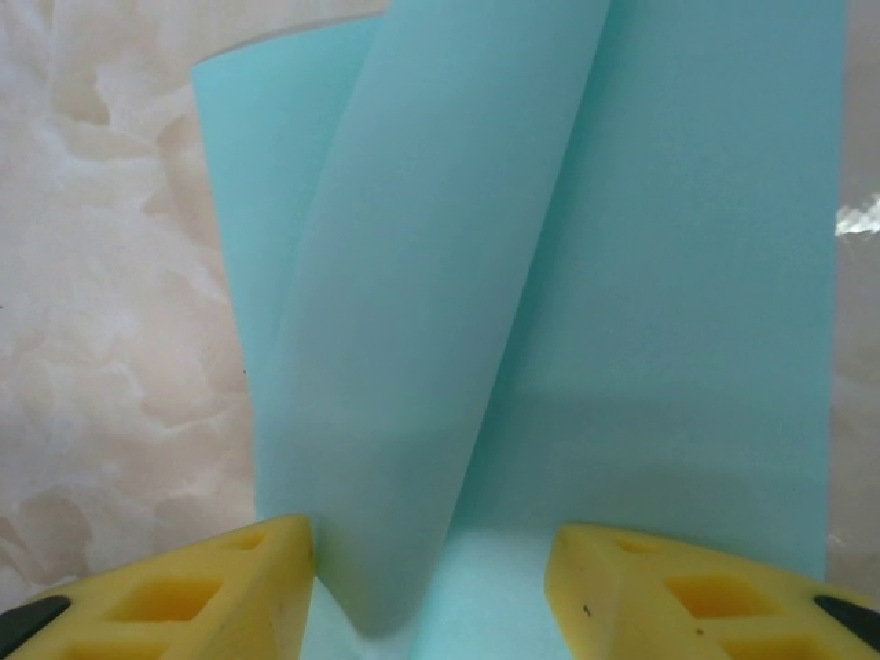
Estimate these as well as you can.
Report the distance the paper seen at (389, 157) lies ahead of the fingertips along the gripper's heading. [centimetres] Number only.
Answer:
1.2
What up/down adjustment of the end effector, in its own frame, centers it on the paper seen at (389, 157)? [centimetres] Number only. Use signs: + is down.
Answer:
-6.2
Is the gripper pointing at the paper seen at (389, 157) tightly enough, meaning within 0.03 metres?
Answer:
no
